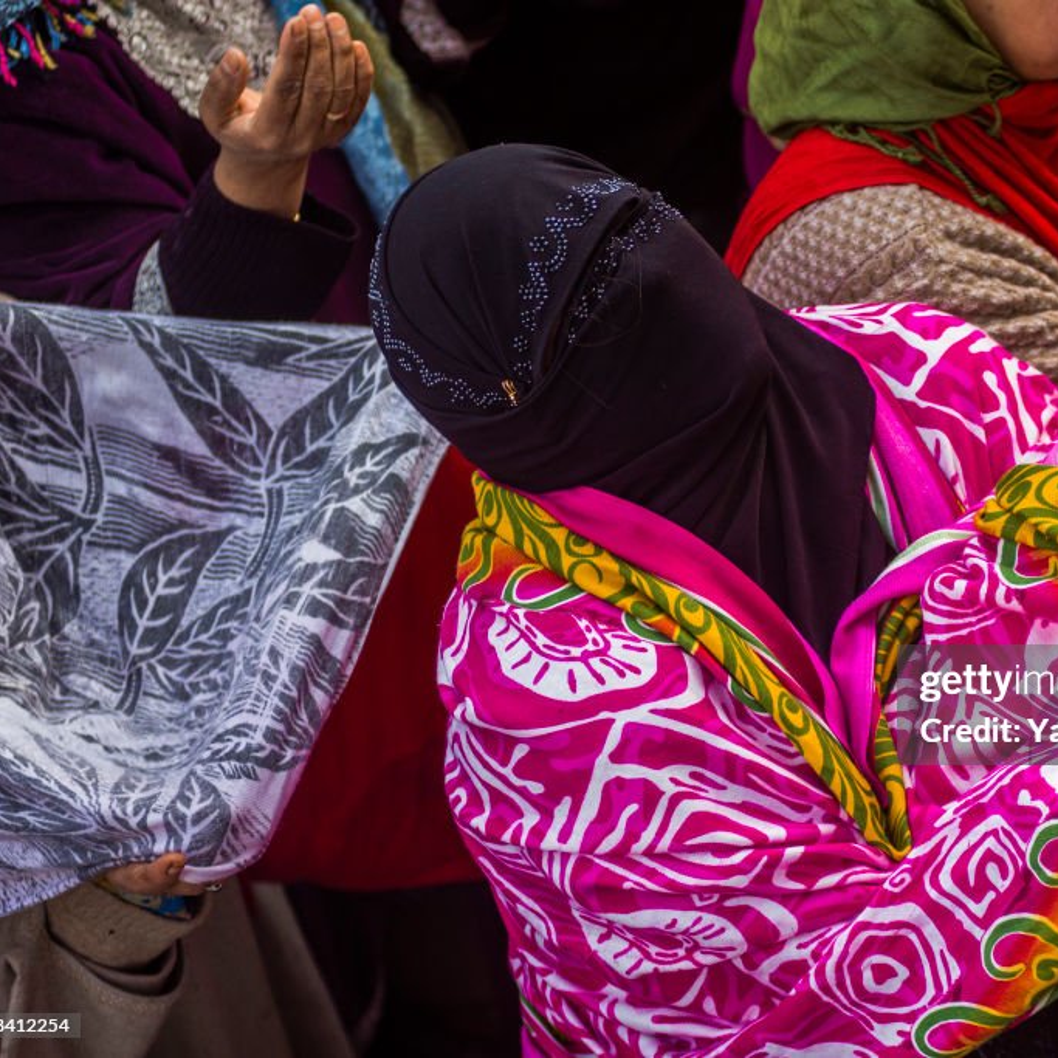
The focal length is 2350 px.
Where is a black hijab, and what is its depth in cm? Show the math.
Location: (628, 370)
Edges: (400, 203), (885, 555)
Size in the image = √((885 - 400)² + (555 - 203)²) = 599 px
Physical size ≈ 35.9 cm
Distance = focal length × physical size / size in the image = 2350 × 35.9 / 599 = 140.8 cm
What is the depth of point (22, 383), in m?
1.549
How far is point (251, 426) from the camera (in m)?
1.616
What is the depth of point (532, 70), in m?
2.024
